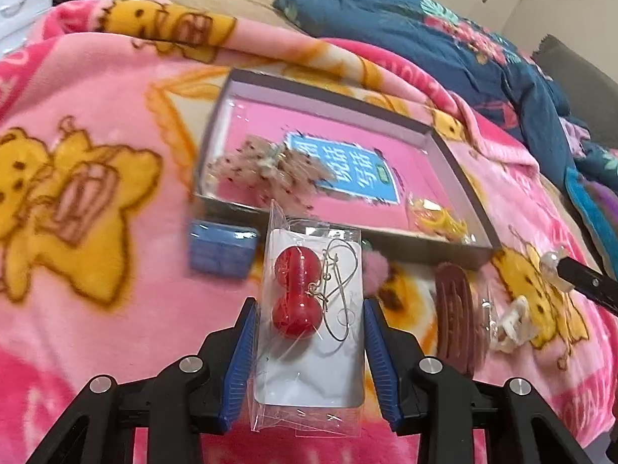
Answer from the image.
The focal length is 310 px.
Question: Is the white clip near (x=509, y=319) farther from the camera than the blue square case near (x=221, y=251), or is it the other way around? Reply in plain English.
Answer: Seen from the camera, of the white clip near (x=509, y=319) and the blue square case near (x=221, y=251) the further one is the white clip.

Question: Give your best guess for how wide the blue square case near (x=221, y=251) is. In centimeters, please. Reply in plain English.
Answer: The real width of the blue square case near (x=221, y=251) is roughly 4.4cm.

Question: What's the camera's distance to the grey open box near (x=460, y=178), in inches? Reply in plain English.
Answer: In camera coordinates, the grey open box near (x=460, y=178) has a depth of 14.4in.

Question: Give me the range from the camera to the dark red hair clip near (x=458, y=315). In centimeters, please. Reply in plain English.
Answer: The dark red hair clip near (x=458, y=315) sits 23.0cm from the camera.

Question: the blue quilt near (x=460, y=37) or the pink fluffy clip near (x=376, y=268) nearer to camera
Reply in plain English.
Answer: From the camera's viewpoint, the closer of the blue quilt near (x=460, y=37) and the pink fluffy clip near (x=376, y=268) is the pink fluffy clip.

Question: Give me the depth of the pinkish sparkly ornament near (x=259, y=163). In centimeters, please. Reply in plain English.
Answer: The depth of the pinkish sparkly ornament near (x=259, y=163) is 24.4cm.

